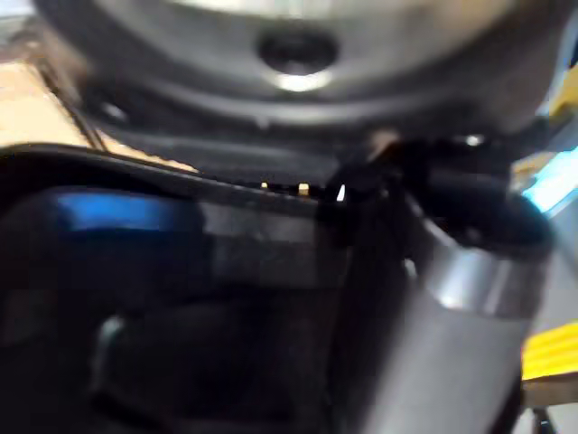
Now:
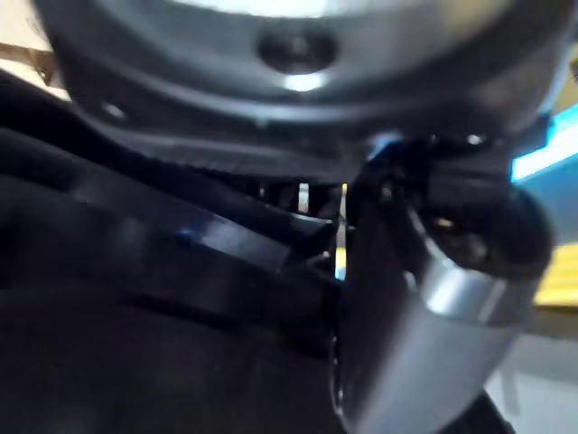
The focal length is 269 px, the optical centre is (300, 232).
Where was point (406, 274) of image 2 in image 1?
on the gripper
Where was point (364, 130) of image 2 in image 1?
on the gripper
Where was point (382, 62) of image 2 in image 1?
moved
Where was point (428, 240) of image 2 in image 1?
on the gripper
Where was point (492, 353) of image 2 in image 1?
on the gripper
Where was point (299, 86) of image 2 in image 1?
moved
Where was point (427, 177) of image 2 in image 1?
on the gripper
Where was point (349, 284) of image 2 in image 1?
on the gripper
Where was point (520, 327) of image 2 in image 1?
on the gripper
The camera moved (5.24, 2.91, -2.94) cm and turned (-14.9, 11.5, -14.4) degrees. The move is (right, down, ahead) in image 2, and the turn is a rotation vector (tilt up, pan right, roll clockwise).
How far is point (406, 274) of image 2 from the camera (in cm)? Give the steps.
Match in image 1: it moves with the camera, so can't triangulate
Depth by eye ≈ 4.7 cm
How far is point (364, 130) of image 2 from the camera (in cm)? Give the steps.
Match in image 1: it moves with the camera, so can't triangulate
Depth by eye ≈ 5.0 cm
